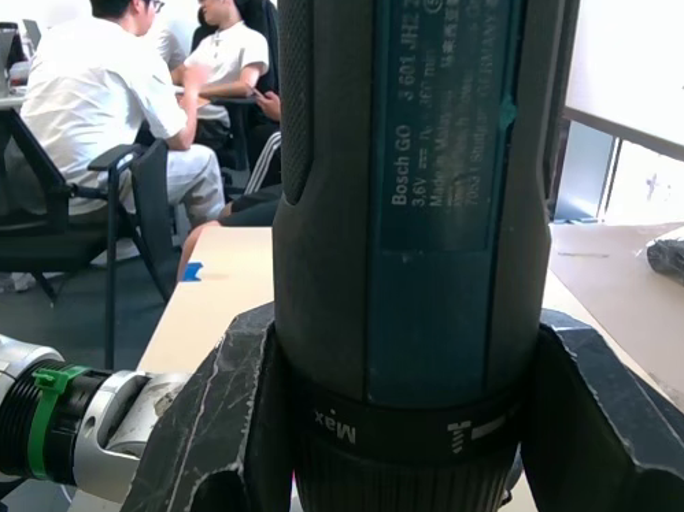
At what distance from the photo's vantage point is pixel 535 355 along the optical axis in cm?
7.5

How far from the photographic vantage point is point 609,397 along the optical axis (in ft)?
0.20

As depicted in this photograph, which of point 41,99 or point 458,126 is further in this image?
point 41,99

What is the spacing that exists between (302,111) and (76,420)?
23.9 centimetres

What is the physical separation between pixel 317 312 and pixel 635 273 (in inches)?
23.93

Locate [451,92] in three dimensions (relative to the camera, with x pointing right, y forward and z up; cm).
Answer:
(1.2, 5.7, 1.8)

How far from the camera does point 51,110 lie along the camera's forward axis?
57.95 inches

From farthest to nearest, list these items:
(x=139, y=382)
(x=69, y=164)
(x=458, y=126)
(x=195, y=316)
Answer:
(x=69, y=164) → (x=195, y=316) → (x=139, y=382) → (x=458, y=126)

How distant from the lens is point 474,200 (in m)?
0.06

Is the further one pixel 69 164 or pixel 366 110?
pixel 69 164

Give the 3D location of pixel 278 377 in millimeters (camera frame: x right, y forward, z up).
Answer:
(-9, 76, -17)

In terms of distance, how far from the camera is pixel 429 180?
0.194 ft

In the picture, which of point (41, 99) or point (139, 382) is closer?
point (139, 382)

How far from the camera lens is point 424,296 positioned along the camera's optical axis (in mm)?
62

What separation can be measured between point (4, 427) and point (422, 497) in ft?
0.81

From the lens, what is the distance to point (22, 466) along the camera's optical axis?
257mm

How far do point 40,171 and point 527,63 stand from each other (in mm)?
1450

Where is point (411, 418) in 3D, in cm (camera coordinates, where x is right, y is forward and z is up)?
(0.9, 6.8, -2.1)

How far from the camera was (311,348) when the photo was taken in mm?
70

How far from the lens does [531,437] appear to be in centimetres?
7.9

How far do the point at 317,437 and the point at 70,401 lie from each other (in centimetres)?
22.0

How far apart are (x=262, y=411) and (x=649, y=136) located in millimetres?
1212

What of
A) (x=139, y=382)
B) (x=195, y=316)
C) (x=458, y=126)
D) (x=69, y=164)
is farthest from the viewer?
(x=69, y=164)
